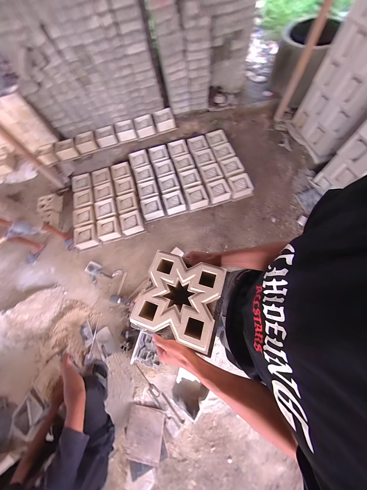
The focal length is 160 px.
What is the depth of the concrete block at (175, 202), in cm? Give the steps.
Endpoints: (171, 192), (178, 214)
Actual size ≈ 25.9 cm
Size in the image = sqrt((178 - 171)^2 + (214 - 192)^2) = 23 px
Distance = focal length * actual size / size in the image = 160 * 25.9 / 23 = 180.2 cm
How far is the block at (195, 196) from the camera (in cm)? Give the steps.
Endpoints: (192, 187), (200, 209)
Actual size ≈ 26.2 cm
Size in the image = sqrt((200 - 192)^2 + (209 - 187)^2) = 23 px
Distance = focal length * actual size / size in the image = 160 * 26.2 / 23 = 182.3 cm
